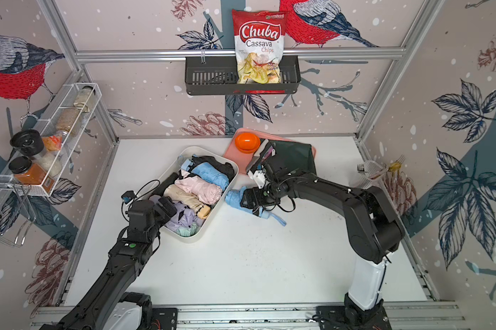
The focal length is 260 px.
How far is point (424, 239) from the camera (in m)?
0.899
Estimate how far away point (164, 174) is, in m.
1.004
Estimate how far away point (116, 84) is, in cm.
108.4
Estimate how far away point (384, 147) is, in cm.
110.4
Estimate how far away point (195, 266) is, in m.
0.861
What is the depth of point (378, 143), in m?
1.154
